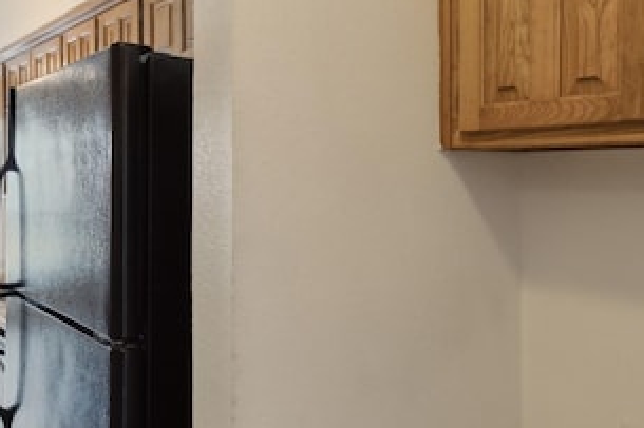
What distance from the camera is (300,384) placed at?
1.08m

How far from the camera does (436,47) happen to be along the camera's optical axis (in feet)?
4.15

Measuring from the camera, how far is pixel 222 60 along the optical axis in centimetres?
98

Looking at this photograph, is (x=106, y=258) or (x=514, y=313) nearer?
(x=106, y=258)

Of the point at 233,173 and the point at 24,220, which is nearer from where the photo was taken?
the point at 233,173

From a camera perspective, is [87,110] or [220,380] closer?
[220,380]

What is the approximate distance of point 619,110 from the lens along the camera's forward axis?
3.42ft

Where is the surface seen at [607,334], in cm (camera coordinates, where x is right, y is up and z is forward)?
(55, -23, 136)

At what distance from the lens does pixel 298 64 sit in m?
1.05

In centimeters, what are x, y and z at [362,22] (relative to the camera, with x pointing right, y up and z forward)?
(7, 34, 114)

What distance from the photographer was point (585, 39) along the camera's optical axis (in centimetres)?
108

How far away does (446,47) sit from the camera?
1265 millimetres

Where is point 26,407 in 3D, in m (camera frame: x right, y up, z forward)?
(-0.75, -0.49, 1.58)

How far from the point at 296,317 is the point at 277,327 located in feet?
0.13

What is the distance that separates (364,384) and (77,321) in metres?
0.60

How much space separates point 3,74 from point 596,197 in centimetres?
310

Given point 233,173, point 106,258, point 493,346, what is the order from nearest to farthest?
point 233,173 < point 106,258 < point 493,346

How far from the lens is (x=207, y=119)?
101 centimetres

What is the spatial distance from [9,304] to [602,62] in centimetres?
152

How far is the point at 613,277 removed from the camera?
1.34 meters

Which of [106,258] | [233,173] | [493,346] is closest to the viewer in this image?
[233,173]

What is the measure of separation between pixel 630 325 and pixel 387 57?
27.2 inches

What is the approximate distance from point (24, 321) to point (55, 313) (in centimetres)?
25
